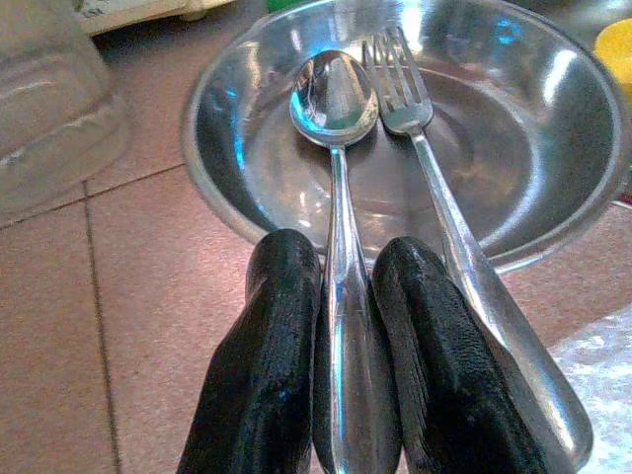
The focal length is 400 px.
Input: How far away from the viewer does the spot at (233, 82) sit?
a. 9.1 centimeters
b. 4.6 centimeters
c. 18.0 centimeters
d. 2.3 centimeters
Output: c.
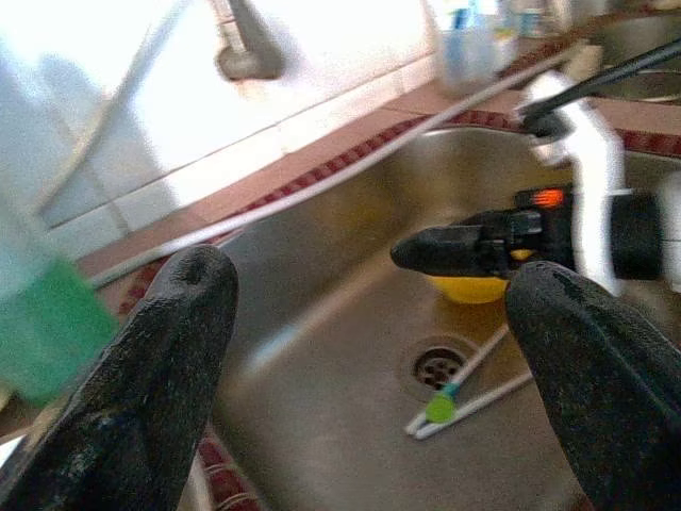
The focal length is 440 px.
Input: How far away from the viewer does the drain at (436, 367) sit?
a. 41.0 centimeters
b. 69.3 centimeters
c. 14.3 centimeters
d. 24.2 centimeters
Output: a.
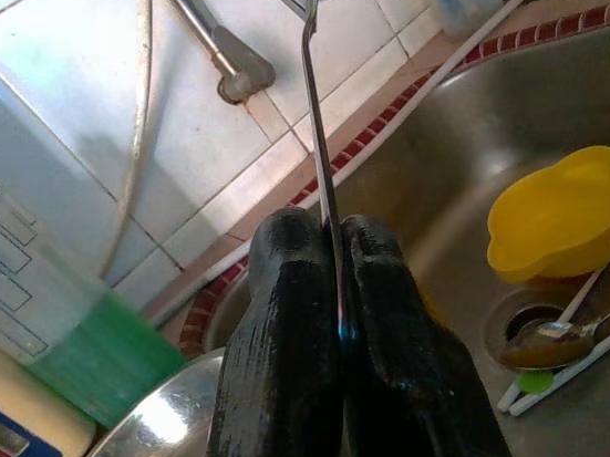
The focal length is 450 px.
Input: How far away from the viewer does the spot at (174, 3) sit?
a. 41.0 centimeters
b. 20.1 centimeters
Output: a.
